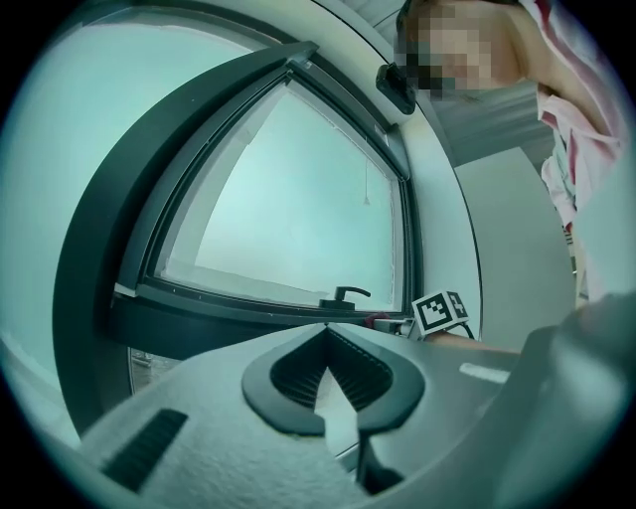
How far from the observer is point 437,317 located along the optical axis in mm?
203

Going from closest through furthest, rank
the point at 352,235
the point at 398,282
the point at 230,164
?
the point at 230,164
the point at 352,235
the point at 398,282

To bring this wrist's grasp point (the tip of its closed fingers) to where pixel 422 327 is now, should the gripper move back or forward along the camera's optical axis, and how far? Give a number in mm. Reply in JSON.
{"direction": "forward", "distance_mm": 104}

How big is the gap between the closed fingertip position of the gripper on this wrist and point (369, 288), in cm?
45.9

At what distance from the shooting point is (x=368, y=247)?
1.842 feet

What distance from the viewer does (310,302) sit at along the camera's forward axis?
1.188 ft

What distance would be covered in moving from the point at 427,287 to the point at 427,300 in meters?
0.498

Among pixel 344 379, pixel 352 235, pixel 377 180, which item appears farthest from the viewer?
pixel 377 180

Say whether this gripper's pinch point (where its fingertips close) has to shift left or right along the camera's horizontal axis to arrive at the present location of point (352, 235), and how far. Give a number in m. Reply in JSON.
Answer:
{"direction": "right", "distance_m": 0.100}

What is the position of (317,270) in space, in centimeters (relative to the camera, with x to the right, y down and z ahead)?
(-0.9, 5.0, 39.2)

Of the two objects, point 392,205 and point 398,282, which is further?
point 392,205

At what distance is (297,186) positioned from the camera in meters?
0.392

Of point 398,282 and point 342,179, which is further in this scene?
point 398,282

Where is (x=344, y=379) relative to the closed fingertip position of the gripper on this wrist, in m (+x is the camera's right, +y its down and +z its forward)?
(0.008, 0.034, -0.026)

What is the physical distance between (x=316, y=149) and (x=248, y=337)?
0.562 m

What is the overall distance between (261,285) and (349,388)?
10.32 inches

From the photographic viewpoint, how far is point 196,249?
23.0 cm

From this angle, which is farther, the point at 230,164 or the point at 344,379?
the point at 230,164

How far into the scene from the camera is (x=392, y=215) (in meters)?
0.752

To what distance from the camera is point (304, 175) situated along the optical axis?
0.413 m

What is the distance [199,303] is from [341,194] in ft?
1.623

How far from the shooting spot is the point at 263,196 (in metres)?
0.328

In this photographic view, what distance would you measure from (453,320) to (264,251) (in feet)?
1.232

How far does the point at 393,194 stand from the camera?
0.791 m

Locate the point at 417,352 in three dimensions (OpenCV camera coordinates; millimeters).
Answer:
(50, 52, 61)

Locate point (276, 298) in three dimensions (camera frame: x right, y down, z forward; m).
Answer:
(-0.096, 0.102, 0.313)

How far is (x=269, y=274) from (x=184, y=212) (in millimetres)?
208
